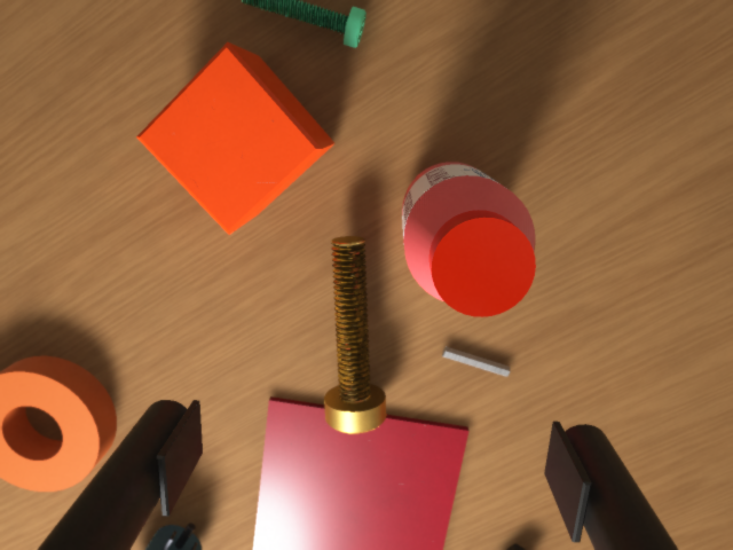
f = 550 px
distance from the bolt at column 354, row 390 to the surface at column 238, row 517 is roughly 11.8 centimeters
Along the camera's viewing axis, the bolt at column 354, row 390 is 26.3 centimeters out.
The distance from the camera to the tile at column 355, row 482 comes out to 29.9 centimeters.
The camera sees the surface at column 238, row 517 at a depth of 31.4 centimeters.
